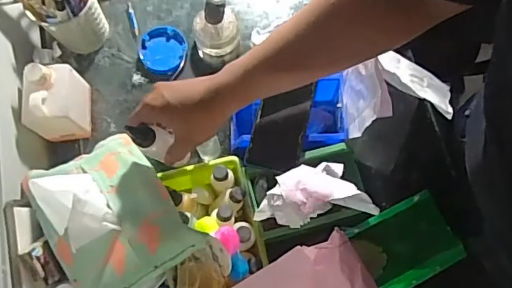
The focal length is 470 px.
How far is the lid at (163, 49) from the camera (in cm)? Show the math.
Endpoints: (163, 26), (163, 77)
Real size ~ 8.7 cm
Size in pixels = 77 - 26 = 51 px
Distance = focal length * real size / size in pixels = 470 * 8.7 / 51 = 80.2 cm
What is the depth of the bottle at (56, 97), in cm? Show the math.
Endpoints: (55, 63), (55, 142)
Real size ~ 11.8 cm
Size in pixels = 142 - 63 = 79 px
Distance = focal length * real size / size in pixels = 470 * 11.8 / 79 = 70.2 cm
